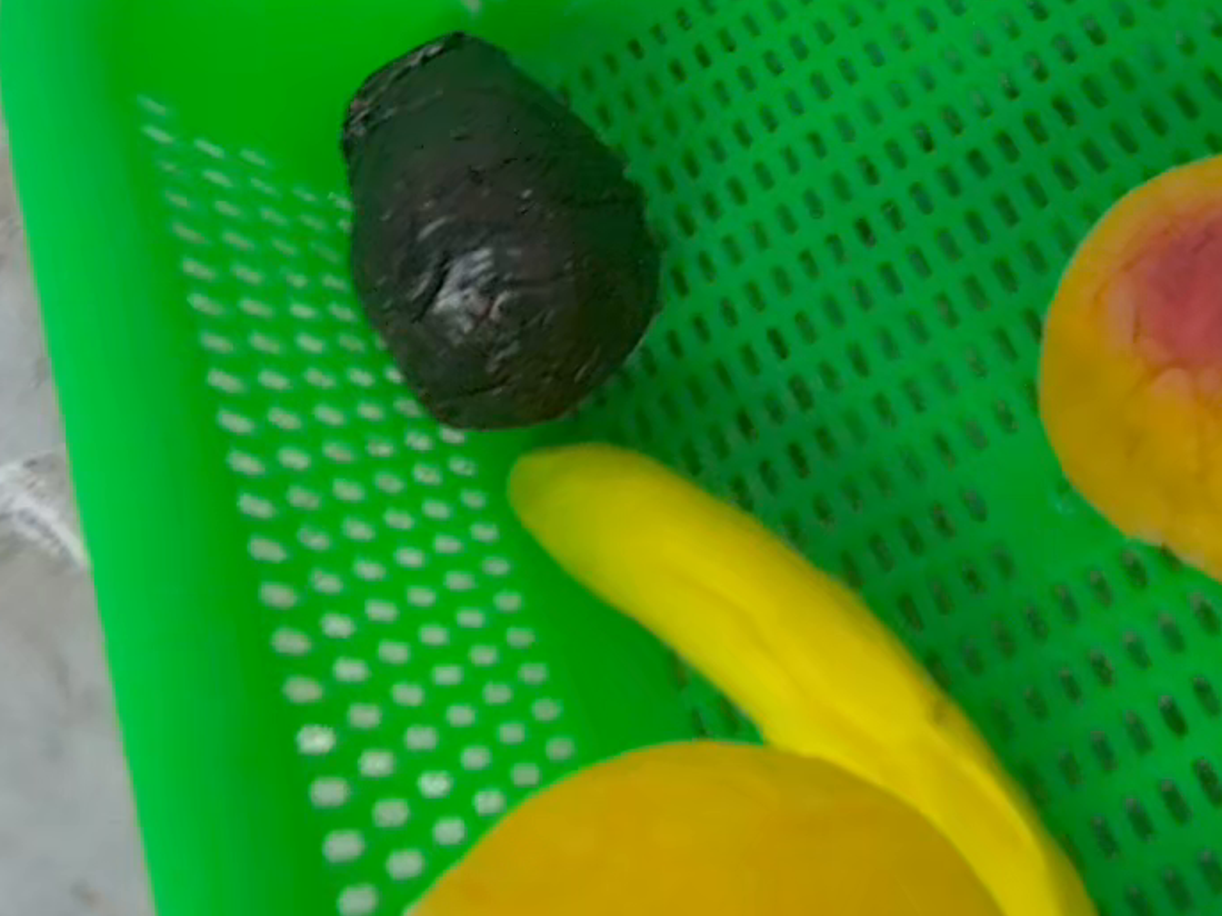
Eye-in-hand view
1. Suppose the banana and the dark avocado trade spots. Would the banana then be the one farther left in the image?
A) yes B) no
A
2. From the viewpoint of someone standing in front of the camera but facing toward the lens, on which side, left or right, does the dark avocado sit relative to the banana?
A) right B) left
A
